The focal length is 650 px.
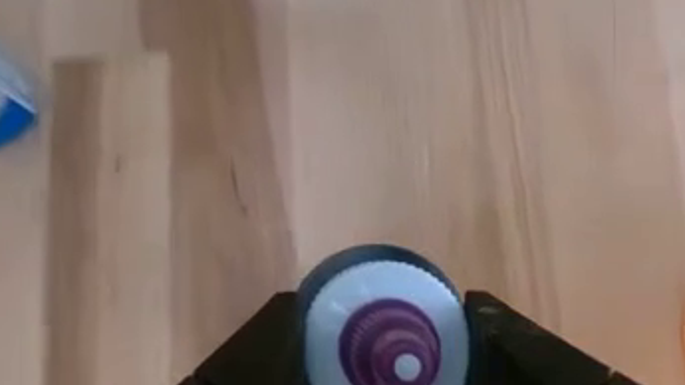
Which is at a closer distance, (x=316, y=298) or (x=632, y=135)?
(x=316, y=298)

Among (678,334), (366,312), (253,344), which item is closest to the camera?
(253,344)

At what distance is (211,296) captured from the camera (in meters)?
0.217

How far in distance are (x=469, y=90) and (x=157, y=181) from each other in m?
0.115

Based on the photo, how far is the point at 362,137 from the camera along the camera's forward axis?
0.227 meters

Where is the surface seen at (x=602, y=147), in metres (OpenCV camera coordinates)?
(0.090, -0.015, 0.226)

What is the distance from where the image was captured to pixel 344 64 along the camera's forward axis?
23.2cm

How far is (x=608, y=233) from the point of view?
0.723 ft

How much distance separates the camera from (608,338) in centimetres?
21.4

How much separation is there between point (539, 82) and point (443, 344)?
0.152 meters

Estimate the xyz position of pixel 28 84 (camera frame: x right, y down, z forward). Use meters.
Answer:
(-0.111, -0.038, 0.224)

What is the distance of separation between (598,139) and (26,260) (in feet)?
0.669

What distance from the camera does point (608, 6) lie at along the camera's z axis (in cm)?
23.6

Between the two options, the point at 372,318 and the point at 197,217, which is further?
the point at 197,217

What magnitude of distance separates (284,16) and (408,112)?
57 mm

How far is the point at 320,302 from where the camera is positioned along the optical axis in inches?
4.12

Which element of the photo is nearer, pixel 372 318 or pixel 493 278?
pixel 372 318

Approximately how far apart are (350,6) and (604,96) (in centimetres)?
9.6

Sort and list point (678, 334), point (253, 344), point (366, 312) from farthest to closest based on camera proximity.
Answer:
point (678, 334) > point (366, 312) > point (253, 344)

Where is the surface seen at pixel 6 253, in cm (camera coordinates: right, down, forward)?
(-11.7, 2.1, 22.0)

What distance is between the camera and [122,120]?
0.751 feet

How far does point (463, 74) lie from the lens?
231 millimetres
